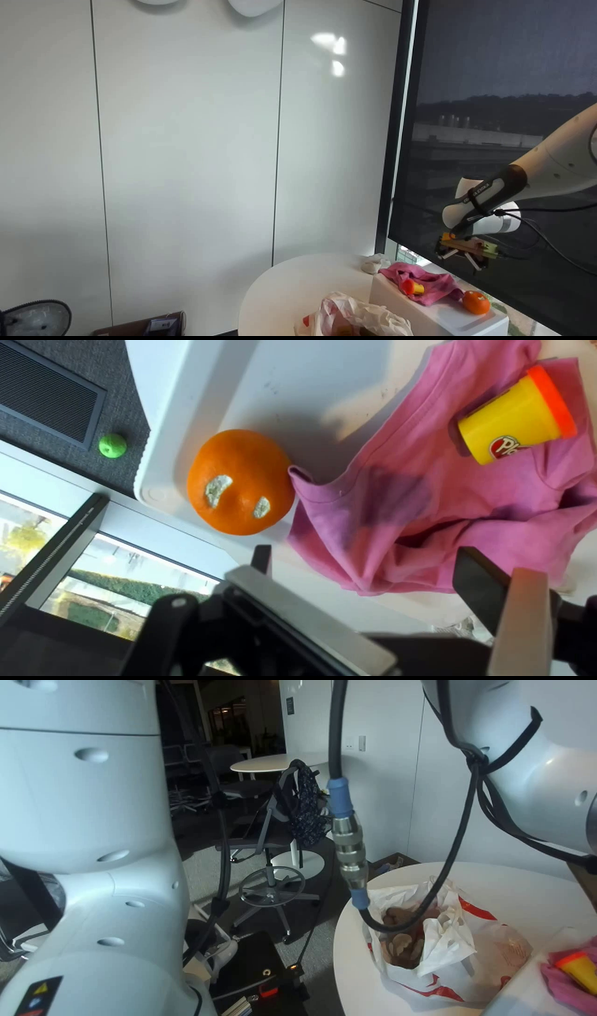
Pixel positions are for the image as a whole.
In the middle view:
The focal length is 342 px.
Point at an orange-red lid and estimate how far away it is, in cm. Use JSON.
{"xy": [552, 401], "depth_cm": 19.8}
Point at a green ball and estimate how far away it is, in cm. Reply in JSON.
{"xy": [112, 445], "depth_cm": 113.1}
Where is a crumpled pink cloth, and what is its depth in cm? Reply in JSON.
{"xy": [420, 503], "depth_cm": 25.4}
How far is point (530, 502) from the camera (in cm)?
26.4
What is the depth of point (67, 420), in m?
1.142
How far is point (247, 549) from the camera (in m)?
0.314
